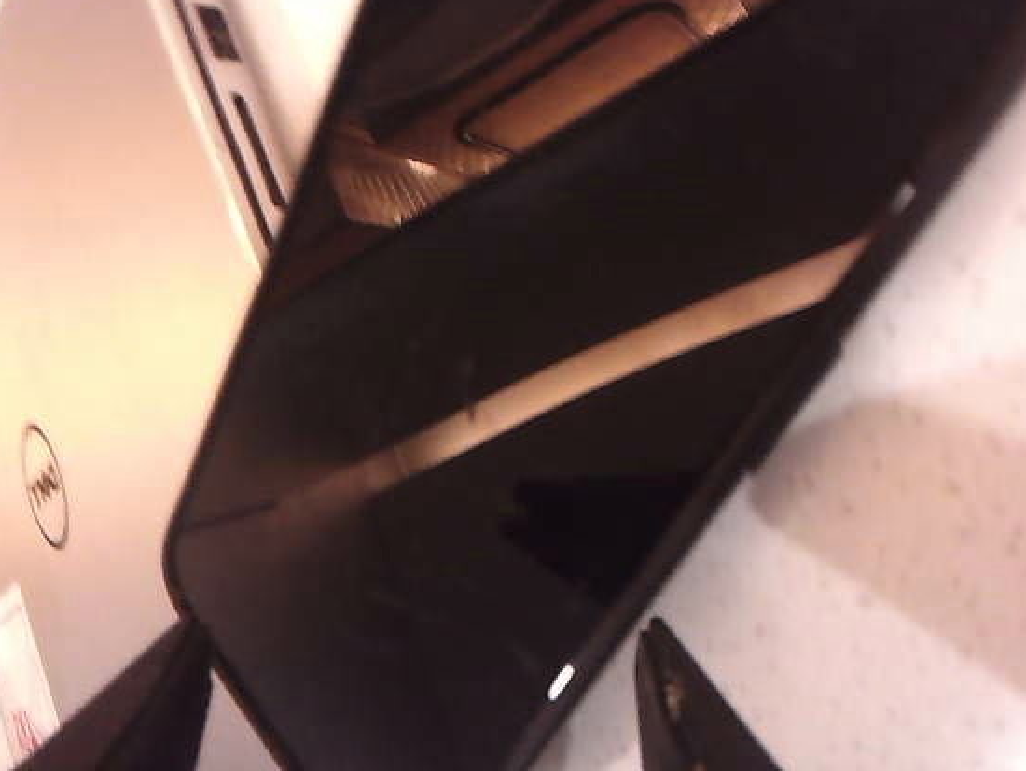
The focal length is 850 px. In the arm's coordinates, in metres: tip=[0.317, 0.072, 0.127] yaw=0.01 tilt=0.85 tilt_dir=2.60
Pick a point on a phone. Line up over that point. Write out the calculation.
Phone: pixel (610, 344)
Spot straight below the gripper: (576, 580)
Error right in the picture ≈ 0.002 m
Error up in the picture ≈ 0.033 m
Picture right, in the arm's axes = (cos(yaw), sin(yaw)) = (cos(0.01), sin(0.01)) = (1.000, 0.010)
Picture up, in the arm's axes = (-sin(yaw), cos(yaw)) = (-0.010, 1.000)
Move = error right × picture right + error up × picture up = 0.002 × (1.000, 0.010) + 0.033 × (-0.010, 1.000) = (0.002, 0.033) m
Target = tip + move = (0.317, 0.072) + (0.002, 0.033) = (0.319, 0.105) m
Length of the move = √(0.002² + 0.033²) = 0.033 m
Lined up already (within 0.02 m)? 0.033 ≥ 0.02, so no
